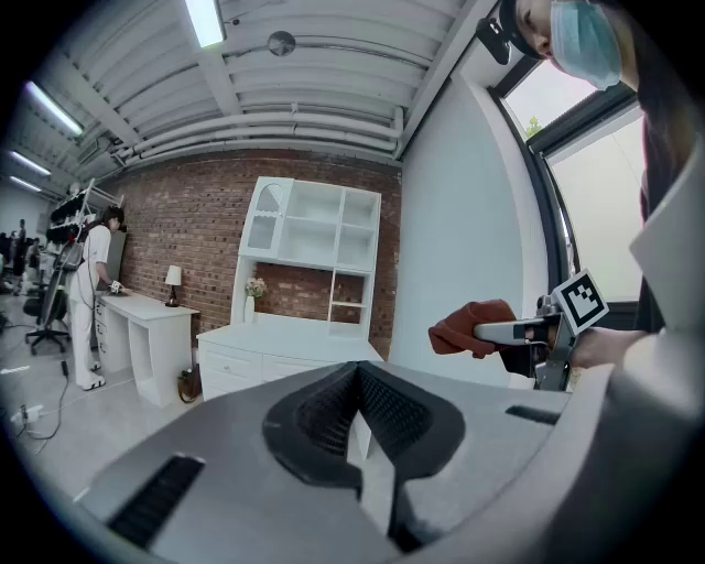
1. Is point (324, 343) nearer to the point the photo was taken from than point (373, 318)? Write 1 for yes and 0 for no.
1
2. How far away from the viewer does point (282, 262) sit?
Its depth is about 4.1ft.
3. Can you tell how far point (230, 195) is from the camera?
4.5ft.
